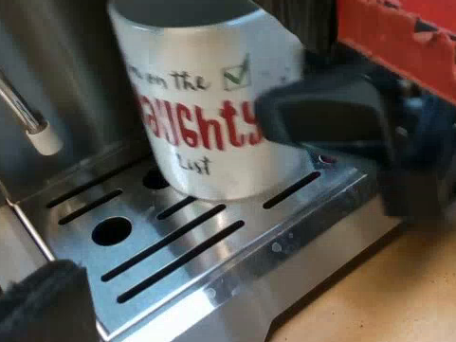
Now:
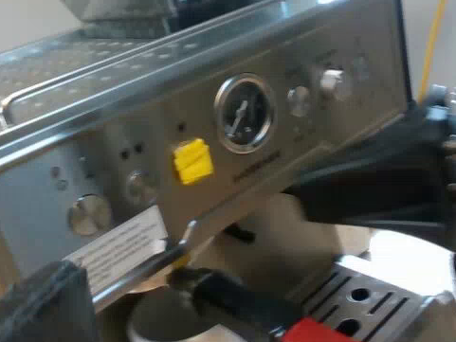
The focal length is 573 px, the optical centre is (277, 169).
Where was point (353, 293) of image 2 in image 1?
hidden
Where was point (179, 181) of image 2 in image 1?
out of view
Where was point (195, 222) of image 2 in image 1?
out of view
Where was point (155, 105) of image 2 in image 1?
out of view
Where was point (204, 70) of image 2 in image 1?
out of view
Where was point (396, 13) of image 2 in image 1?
out of view
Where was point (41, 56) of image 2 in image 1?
out of view
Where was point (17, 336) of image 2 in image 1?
on the gripper
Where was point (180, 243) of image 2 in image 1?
out of view
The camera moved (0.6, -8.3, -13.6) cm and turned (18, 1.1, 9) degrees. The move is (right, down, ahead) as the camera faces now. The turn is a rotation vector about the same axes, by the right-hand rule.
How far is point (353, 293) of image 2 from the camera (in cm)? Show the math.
Match in image 1: hidden, so can't triangulate
Depth ≈ 52.4 cm
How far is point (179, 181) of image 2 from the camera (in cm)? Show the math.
Match in image 1: out of view, so can't triangulate
Depth ≈ 30.0 cm
